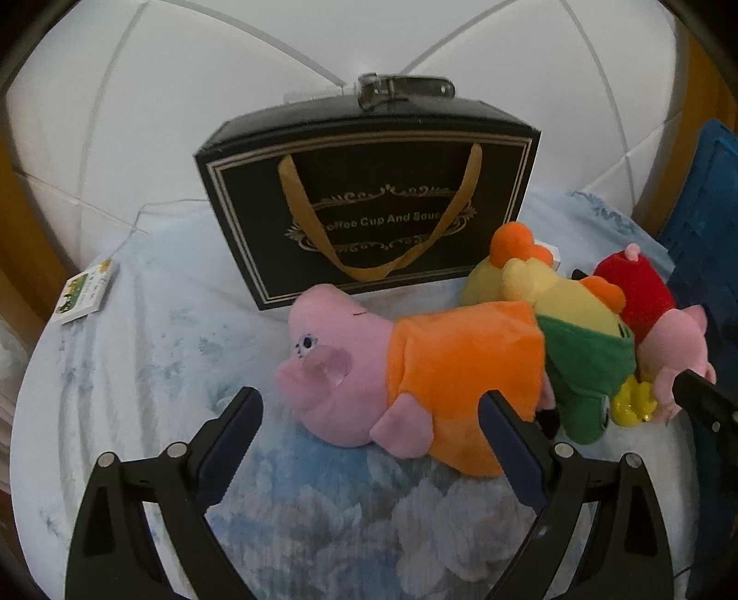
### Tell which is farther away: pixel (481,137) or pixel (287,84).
Pixel (287,84)

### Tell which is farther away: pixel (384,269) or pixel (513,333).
Pixel (384,269)

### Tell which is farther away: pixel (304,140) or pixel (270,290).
Pixel (270,290)

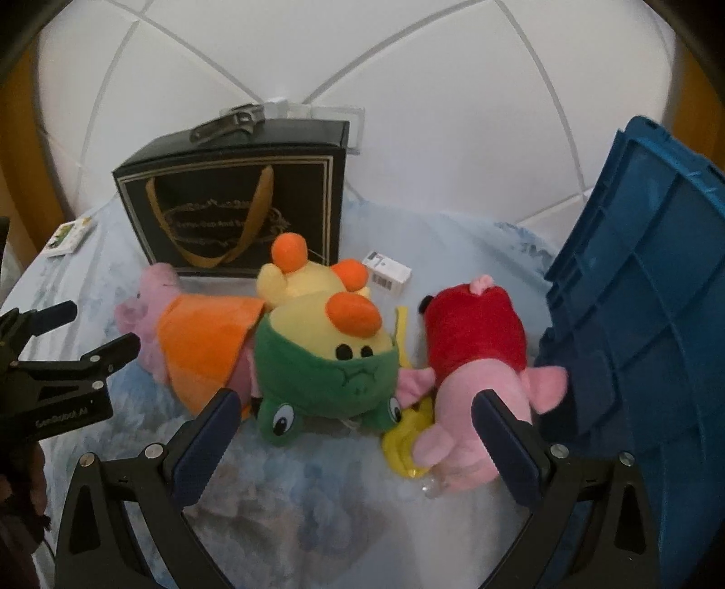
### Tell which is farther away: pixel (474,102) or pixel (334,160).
Pixel (474,102)

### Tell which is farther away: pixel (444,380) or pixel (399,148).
Pixel (399,148)

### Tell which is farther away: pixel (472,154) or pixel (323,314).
Pixel (472,154)

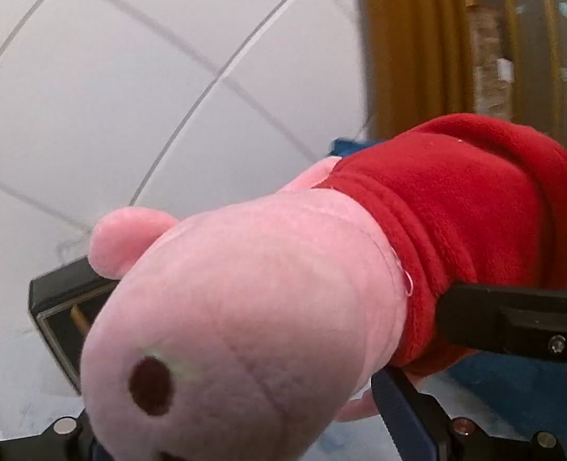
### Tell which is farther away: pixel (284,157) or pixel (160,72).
Pixel (284,157)

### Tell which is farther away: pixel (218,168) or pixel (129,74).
Pixel (218,168)

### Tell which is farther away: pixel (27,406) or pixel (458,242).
Pixel (27,406)

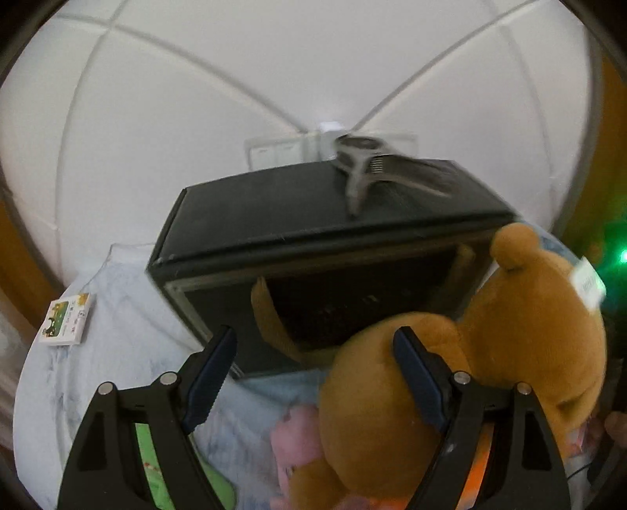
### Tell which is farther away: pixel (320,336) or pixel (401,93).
Pixel (401,93)

